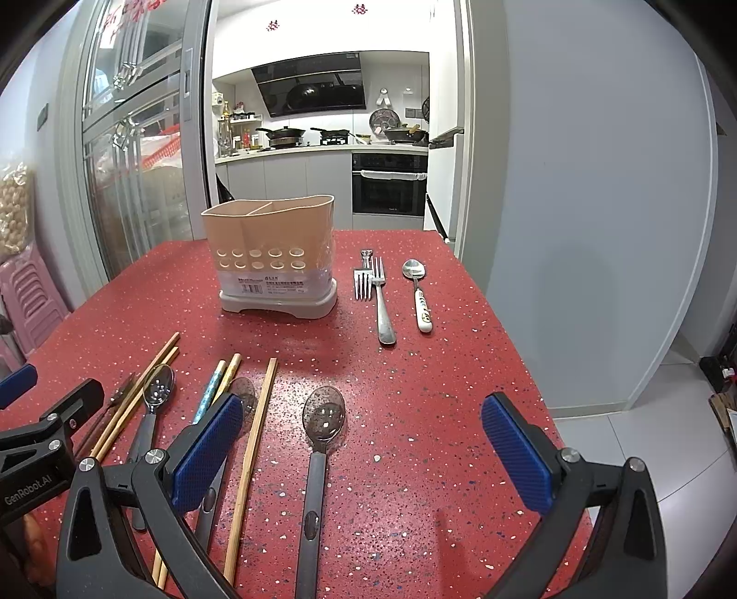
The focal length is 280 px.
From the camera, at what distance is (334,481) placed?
0.165 metres

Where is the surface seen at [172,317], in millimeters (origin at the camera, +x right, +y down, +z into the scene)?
(-262, 3, 332)

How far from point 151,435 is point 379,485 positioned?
0.605 ft

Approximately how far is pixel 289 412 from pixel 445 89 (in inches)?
35.24

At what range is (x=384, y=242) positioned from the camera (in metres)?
0.563

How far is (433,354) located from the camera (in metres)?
0.274

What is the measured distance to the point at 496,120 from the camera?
14.83 inches

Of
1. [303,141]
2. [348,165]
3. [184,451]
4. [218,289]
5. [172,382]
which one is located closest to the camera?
[184,451]

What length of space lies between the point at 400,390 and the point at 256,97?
282.6 cm

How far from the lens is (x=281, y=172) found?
1.878m

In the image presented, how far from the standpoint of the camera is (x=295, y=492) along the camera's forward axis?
0.511 ft

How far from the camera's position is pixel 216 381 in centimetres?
23.1

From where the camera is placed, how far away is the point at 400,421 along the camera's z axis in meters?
0.207

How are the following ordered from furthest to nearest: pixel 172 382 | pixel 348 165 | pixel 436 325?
pixel 348 165, pixel 436 325, pixel 172 382

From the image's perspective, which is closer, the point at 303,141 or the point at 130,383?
the point at 130,383

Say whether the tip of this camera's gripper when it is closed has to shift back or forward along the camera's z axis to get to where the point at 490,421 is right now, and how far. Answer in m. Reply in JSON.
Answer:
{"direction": "back", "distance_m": 0.032}

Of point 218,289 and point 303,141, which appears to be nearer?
point 218,289

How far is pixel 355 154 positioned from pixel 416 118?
0.739 m

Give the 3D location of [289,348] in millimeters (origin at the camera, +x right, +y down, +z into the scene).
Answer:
(-73, 34, 283)

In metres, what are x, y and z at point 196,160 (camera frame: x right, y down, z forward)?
(-0.416, -0.392, 0.549)

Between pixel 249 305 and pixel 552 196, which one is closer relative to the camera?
pixel 249 305

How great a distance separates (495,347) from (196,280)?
0.463m

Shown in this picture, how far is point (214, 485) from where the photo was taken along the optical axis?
15.0 centimetres

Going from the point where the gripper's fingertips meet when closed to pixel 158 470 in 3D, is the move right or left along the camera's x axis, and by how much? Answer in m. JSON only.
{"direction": "left", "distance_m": 0.057}

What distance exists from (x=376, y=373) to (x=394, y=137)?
204.8cm

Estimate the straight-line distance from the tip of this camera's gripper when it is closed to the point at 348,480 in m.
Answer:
0.083

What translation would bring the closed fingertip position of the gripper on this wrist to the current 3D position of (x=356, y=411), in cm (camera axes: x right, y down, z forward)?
(-0.5, 4.0, 8.8)
